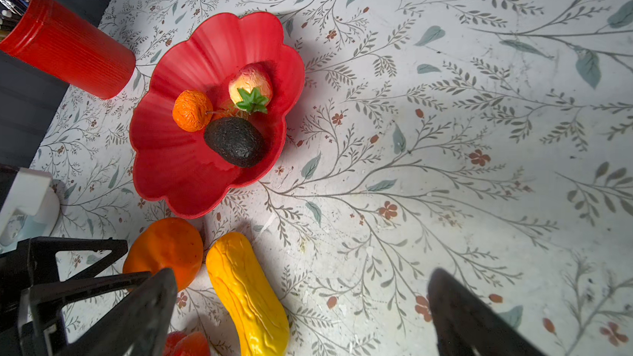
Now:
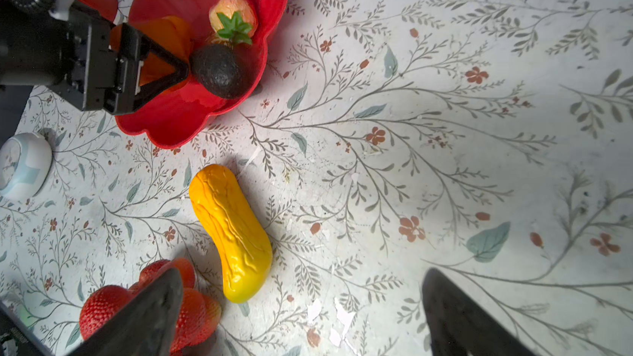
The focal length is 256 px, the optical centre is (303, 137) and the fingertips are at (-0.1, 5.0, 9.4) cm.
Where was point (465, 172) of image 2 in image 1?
[475, 252]
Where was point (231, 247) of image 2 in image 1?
[251, 326]
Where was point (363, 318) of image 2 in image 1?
out of view
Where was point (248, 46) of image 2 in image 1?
[263, 115]
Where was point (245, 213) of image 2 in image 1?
[262, 286]
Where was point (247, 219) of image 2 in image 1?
[264, 293]
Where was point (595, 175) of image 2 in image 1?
[596, 263]
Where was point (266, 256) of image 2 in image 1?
[284, 334]
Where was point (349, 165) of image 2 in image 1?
[364, 238]
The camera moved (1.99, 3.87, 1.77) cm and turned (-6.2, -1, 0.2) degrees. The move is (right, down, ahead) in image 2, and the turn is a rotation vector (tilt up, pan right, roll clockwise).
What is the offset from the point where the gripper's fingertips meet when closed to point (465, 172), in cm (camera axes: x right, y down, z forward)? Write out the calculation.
Same point in image 1: (475, 252)
Lens distortion: small, but non-square pixels can throw off triangulation
Depth ~ 19.3 cm
Right of the camera ~ 12.3 cm
Down from the camera ~ 2.5 cm
Offset = (right, down, depth) - fingertips = (12.3, 2.5, 19.3) - (-0.1, 5.0, 9.4) = (12.4, -2.5, 9.9) cm
Would closing now pinch that exact spot? no
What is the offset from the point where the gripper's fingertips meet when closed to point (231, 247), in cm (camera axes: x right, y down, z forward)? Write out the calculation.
Same point in image 1: (251, 326)
Lens distortion: small, but non-square pixels can throw off triangulation
Depth ~ 20.9 cm
Right of the camera ~ -5.9 cm
Down from the camera ~ 8.4 cm
Offset = (right, down, depth) - fingertips = (-5.9, 8.4, 20.9) - (-0.1, 5.0, 9.4) = (-5.8, 3.4, 11.5) cm
Would closing now pinch that exact spot? no
